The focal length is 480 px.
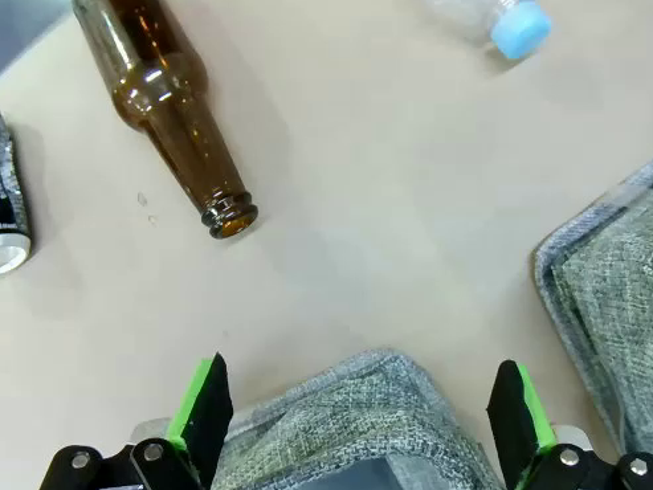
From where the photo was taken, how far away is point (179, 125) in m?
0.225

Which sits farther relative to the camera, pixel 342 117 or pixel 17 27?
pixel 17 27

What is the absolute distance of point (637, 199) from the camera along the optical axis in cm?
20.6

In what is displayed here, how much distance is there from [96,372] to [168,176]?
0.124 m

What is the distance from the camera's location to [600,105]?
0.745 feet

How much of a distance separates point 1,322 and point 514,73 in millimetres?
356

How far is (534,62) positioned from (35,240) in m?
0.321

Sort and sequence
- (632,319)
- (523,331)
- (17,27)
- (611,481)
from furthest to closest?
(17,27), (523,331), (632,319), (611,481)

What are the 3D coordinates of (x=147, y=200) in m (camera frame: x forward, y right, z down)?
(0.262, -0.102, -0.026)

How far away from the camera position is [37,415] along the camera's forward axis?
0.858ft

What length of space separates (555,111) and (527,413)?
0.180 metres

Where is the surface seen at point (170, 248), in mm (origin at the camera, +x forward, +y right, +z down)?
(256, -86, 2)

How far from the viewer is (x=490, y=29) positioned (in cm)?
23.8

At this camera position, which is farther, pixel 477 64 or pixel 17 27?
pixel 17 27

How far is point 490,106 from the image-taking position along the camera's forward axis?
237 millimetres

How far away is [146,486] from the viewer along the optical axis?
8.8 centimetres

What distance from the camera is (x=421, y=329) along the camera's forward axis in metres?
0.232

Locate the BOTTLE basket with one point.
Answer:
(342, 415)
